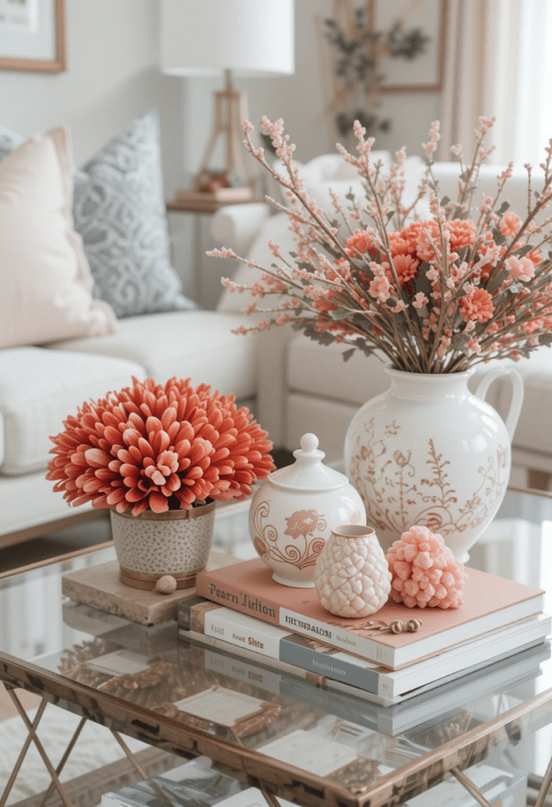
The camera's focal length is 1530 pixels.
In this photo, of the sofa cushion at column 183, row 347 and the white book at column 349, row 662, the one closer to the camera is the white book.
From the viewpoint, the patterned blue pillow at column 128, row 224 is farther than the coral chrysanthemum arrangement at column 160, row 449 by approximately 1.58 meters.
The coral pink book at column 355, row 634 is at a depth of 1.39 meters.
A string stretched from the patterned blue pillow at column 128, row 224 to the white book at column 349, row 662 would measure 1.83 meters.
